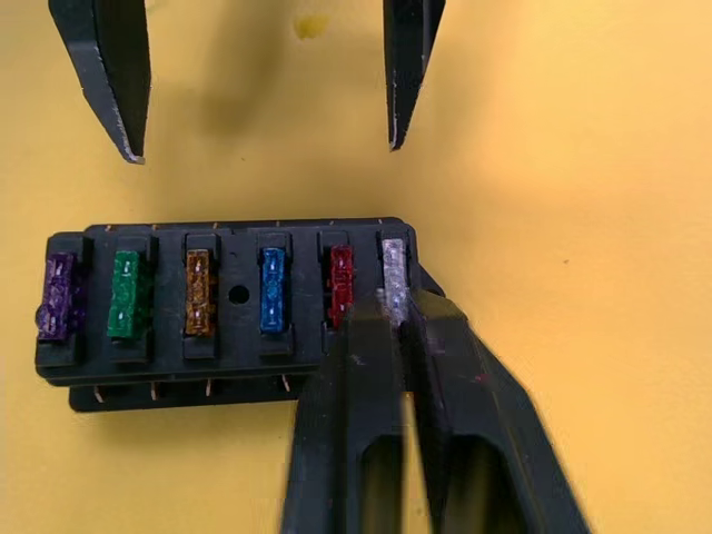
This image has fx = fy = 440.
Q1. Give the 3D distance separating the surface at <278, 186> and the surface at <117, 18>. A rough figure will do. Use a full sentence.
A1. The surface at <117, 18> lies at a distance from the surface at <278, 186> of about 0.06 m.

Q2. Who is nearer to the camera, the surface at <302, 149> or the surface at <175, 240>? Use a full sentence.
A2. Between the surface at <302, 149> and the surface at <175, 240>, the one closer to the camera is the surface at <175, 240>.

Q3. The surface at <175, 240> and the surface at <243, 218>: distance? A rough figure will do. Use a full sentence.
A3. The surface at <175, 240> and the surface at <243, 218> are 0.03 m apart.

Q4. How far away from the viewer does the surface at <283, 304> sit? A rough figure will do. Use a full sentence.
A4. The camera is separated from the surface at <283, 304> by 0.10 m.

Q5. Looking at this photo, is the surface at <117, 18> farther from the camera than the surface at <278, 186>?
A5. nope

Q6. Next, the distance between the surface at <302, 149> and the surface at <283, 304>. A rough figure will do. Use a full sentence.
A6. Between the surface at <302, 149> and the surface at <283, 304>, the distance is 0.06 m.

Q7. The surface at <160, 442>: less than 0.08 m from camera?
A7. nope

